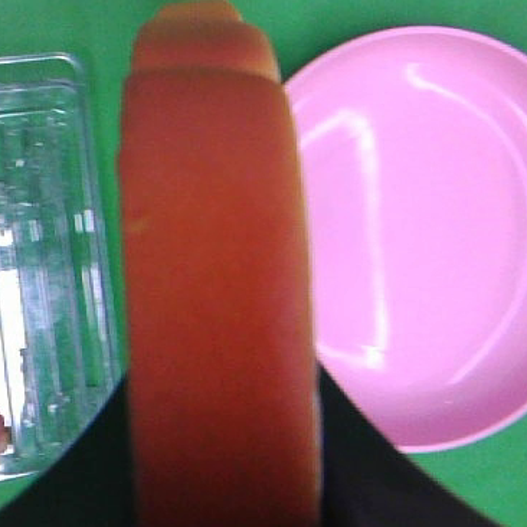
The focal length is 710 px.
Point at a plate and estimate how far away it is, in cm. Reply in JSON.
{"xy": [461, 202], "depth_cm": 38.0}
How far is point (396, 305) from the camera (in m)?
0.375
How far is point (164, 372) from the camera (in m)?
0.067
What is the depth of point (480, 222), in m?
0.383
